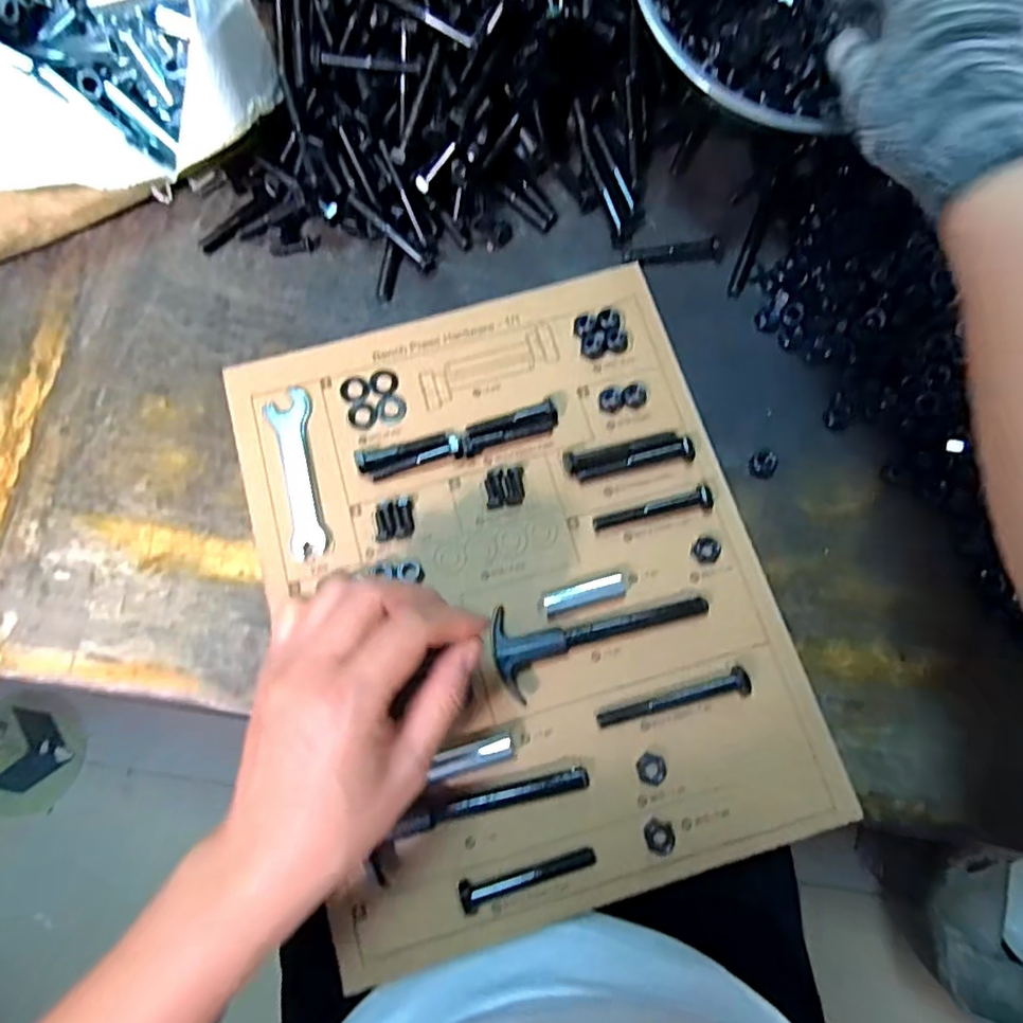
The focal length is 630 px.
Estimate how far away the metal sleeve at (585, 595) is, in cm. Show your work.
Edge pixels: (542, 607), (628, 581)
Actual size parallel to the image plane ≈ 5.5 cm
Size in the image = √((628 − 542)² + (607 − 581)²) = 90 px
Distance = focal length × actual size / size in the image = 630 × 5.5 / 90 = 38.5 cm
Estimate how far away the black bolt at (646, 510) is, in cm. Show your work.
Edge pixels: (592, 520), (712, 495)
Actual size parallel to the image plane ≈ 7.8 cm
Size in the image = √((712 − 592)² + (520 − 495)²) = 123 px
Distance = focal length × actual size / size in the image = 630 × 7.8 / 123 = 40.0 cm
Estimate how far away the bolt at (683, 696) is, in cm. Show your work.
Edge pixels: (597, 714), (750, 679)
Actual size parallel to the image plane ≈ 9.2 cm
Size in the image = √((750 − 597)² + (714 − 679)²) = 157 px
Distance = focal length × actual size / size in the image = 630 × 9.2 / 157 = 36.9 cm
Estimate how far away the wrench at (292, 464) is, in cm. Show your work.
Edge pixels: (287, 392), (319, 557)
Actual size parallel to the image plane ≈ 11.1 cm
Size in the image = √((319 − 287)² + (557 − 392)²) = 168 px
Distance = focal length × actual size / size in the image = 630 × 11.1 / 168 = 41.6 cm
